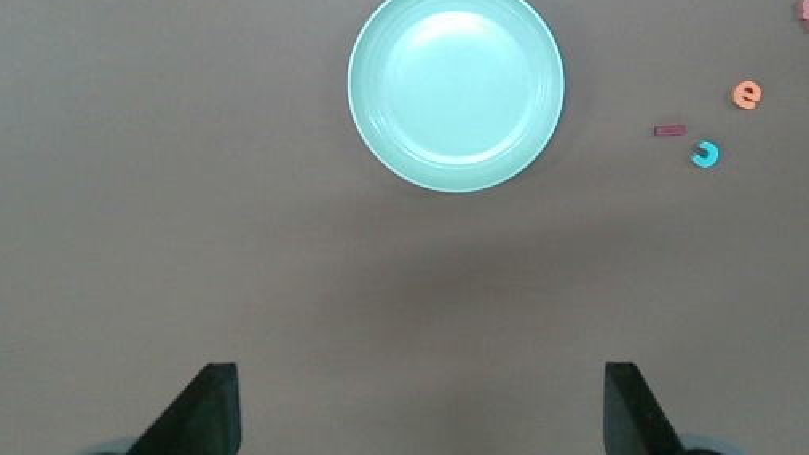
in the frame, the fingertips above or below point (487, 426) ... above
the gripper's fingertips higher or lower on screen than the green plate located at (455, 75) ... lower
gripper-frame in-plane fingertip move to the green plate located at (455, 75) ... 0.3cm right, then 8.8cm up
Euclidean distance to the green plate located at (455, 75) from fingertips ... 43.5cm
